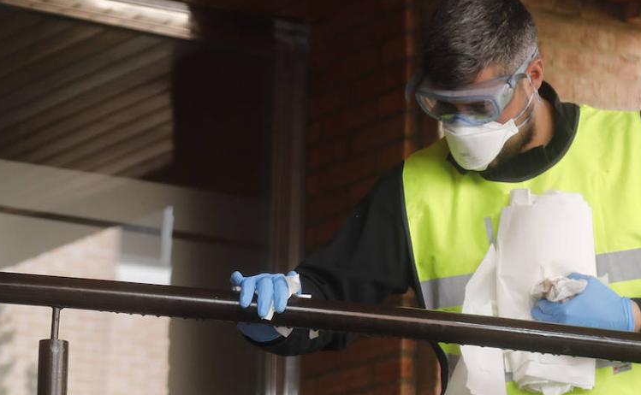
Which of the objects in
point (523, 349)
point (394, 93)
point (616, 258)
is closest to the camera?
point (523, 349)

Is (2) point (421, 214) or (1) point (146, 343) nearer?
(2) point (421, 214)

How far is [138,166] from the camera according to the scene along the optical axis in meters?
13.1

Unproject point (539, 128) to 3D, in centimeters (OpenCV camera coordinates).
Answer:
(50, -16, 722)

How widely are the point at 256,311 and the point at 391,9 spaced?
7126 millimetres

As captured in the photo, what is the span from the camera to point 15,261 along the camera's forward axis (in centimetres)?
1246

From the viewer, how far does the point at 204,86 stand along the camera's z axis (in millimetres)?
13441

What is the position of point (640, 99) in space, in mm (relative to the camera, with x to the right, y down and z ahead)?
(1309, -401, 12840)

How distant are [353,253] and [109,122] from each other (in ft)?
20.4

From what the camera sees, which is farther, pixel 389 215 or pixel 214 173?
pixel 214 173

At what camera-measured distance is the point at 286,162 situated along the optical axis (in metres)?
13.5

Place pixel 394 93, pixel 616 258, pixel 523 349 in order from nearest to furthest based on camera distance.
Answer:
pixel 523 349 → pixel 616 258 → pixel 394 93

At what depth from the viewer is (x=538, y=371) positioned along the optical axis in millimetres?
6505

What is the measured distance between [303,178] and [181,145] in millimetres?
558

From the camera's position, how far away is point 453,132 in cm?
702

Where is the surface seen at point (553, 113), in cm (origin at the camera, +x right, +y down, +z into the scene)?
(54, -20, 729)

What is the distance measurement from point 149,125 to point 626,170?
651cm

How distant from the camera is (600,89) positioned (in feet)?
41.5

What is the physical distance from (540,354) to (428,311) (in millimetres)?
912

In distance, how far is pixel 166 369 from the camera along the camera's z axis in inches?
505

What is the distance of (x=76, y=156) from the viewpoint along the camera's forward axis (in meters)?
12.9

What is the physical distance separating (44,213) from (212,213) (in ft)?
3.02

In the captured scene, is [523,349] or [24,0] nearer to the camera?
[523,349]
